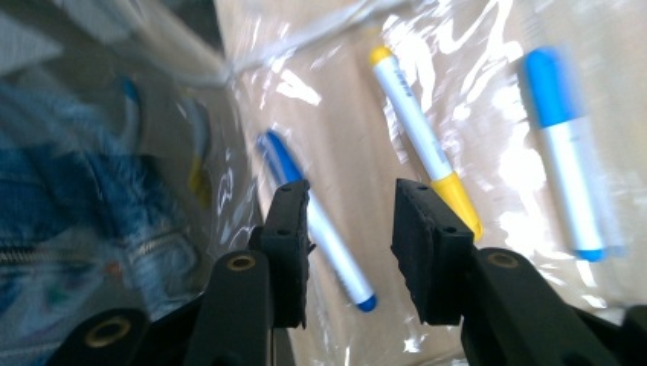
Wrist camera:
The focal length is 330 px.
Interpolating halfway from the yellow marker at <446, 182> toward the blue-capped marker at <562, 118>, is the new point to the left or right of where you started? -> right
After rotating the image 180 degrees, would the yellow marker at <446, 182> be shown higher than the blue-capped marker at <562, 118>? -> yes
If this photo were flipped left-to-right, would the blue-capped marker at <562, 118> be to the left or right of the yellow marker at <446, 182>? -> left
